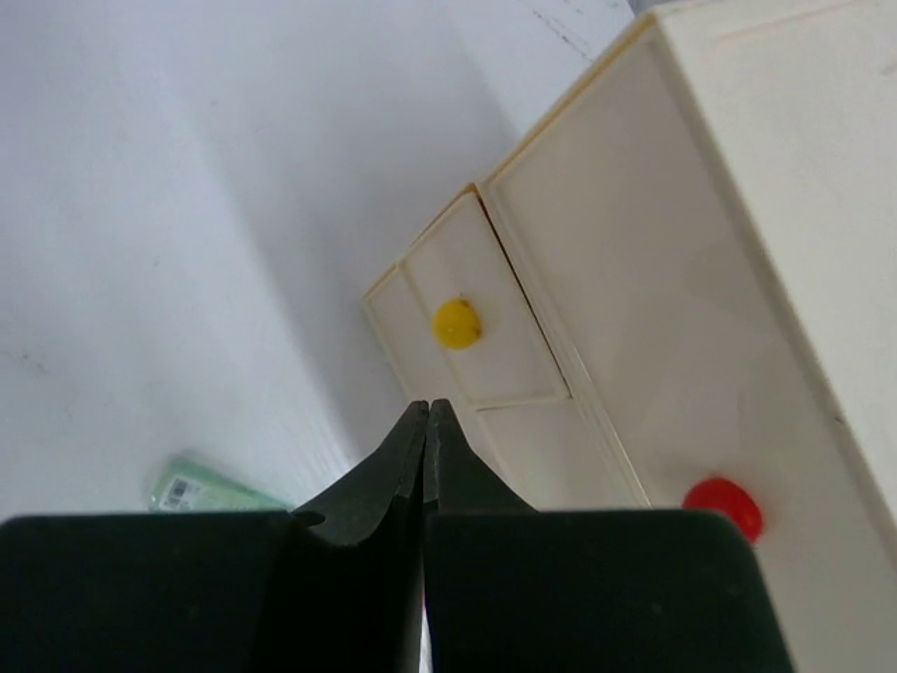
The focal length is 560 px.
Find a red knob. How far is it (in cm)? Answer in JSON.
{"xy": [718, 494], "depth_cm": 14.1}
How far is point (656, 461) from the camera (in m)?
0.16
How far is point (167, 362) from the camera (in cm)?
27.8
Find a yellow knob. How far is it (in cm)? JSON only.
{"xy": [456, 321], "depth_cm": 20.9}
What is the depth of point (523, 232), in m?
0.17
